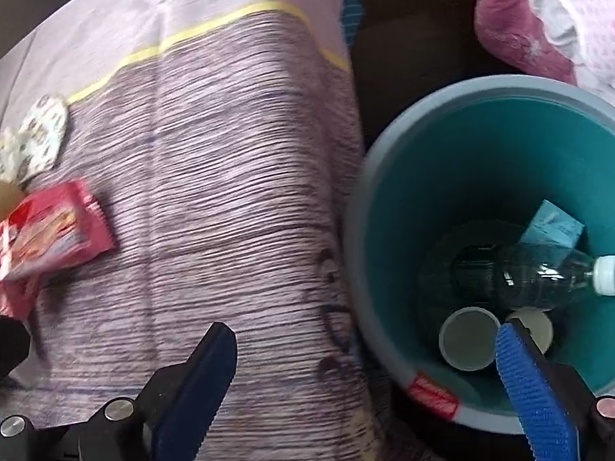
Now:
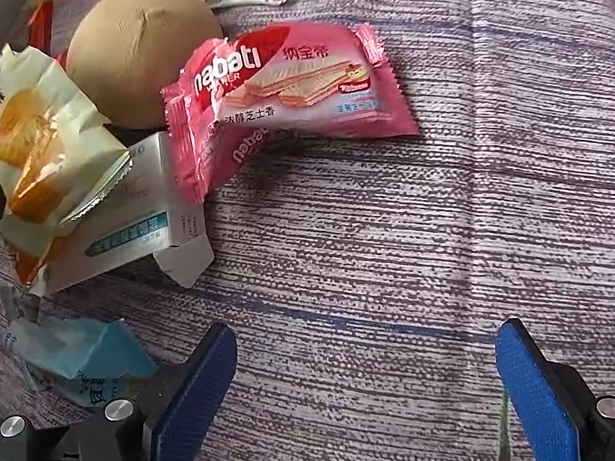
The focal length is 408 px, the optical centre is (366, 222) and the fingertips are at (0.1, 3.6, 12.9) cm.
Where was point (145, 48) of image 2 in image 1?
out of view
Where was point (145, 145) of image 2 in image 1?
out of view
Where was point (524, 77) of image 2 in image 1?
[184, 165]
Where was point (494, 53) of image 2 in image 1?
[164, 154]
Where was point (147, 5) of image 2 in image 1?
out of view
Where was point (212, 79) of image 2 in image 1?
out of view
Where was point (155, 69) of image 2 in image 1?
out of view
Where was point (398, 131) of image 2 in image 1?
[97, 251]
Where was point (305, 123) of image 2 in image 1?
[43, 266]
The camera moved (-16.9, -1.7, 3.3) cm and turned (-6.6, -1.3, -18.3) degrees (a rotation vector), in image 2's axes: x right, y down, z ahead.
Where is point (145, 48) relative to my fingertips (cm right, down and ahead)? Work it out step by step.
Match in image 1: out of view, so can't triangulate
Depth ≈ 16.9 cm
Right of the camera ≈ -11.1 cm
Down from the camera ≈ -8.7 cm
From the fingertips = (right, down, depth) - fingertips = (-11.1, -8.7, 16.9) - (0.1, 3.6, 12.9) = (-11.2, -12.3, 4.0) cm
If I closed now, would that point be between the fingertips? no
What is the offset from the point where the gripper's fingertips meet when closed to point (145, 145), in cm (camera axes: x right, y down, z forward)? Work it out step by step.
Match in image 1: out of view, so can't triangulate
Depth ≈ 18.0 cm
Right of the camera ≈ -11.0 cm
Down from the camera ≈ -3.8 cm
From the fingertips = (right, down, depth) - fingertips = (-11.0, -3.8, 18.0) - (0.1, 3.6, 12.9) = (-11.1, -7.4, 5.1) cm
If I closed now, would that point be between the fingertips? no
